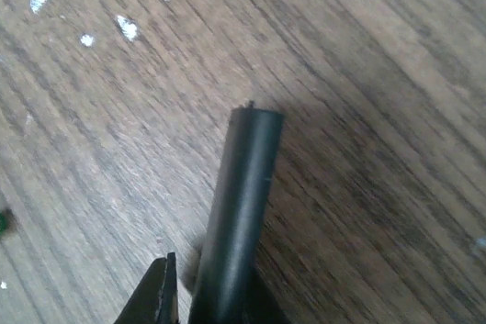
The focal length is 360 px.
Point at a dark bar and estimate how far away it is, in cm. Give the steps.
Location: (253, 140)
Opposite edges: (205, 236), (255, 245)
Size in pixels = √((255 - 205)² + (245 - 236)²) = 51 px
Actual size ≈ 1.1 cm
Distance = focal length × actual size / size in pixels = 360 × 1.1 / 51 = 7.8 cm
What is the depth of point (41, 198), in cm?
12.7
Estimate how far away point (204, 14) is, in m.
0.102
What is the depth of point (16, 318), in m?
0.132
